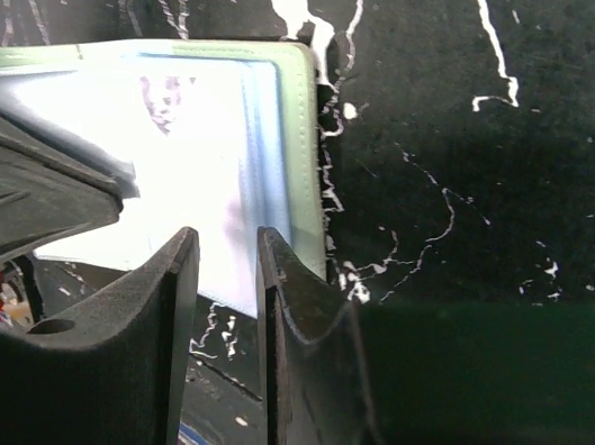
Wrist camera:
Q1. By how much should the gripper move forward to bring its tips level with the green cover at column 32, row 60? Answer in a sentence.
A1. In the gripper's forward direction, the gap from the tips to the green cover at column 32, row 60 measures 77 millimeters.

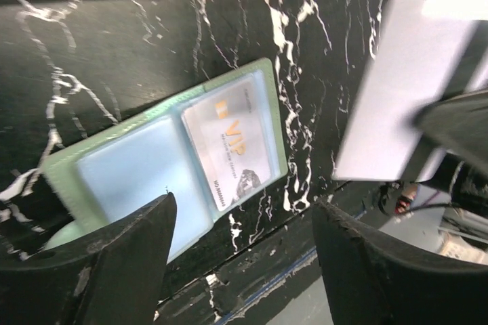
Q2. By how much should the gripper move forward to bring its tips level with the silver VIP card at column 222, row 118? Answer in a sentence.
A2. In the gripper's forward direction, the gap from the tips to the silver VIP card at column 222, row 118 measures 68 millimeters.

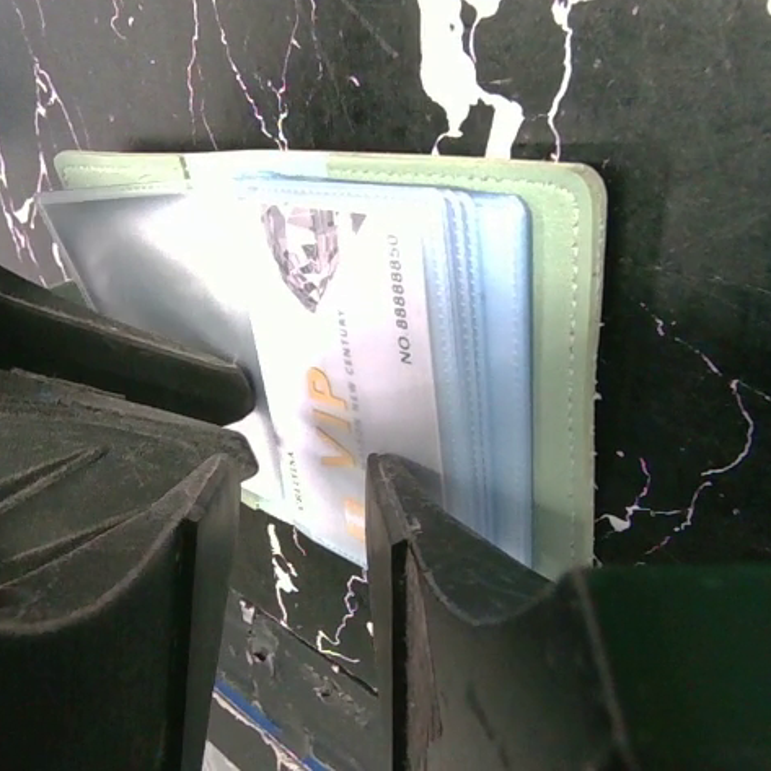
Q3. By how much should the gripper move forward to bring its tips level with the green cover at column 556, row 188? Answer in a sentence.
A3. In the gripper's forward direction, the gap from the tips to the green cover at column 556, row 188 measures 10 millimeters.

